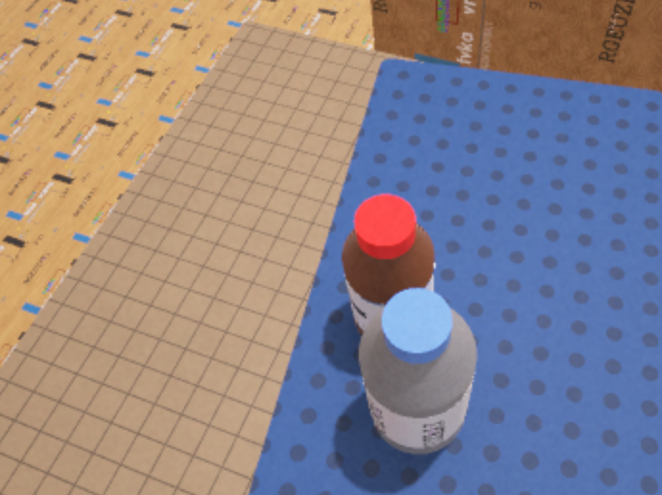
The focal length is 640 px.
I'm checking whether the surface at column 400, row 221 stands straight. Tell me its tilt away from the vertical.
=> Around 90°
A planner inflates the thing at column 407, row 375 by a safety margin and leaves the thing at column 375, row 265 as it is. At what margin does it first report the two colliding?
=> Around 8 millimeters
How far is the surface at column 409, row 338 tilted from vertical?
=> Around 89°
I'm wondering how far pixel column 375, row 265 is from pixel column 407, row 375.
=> Around 64 millimeters
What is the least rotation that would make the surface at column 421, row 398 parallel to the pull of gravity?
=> Around 32°
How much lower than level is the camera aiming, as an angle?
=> Around 59°
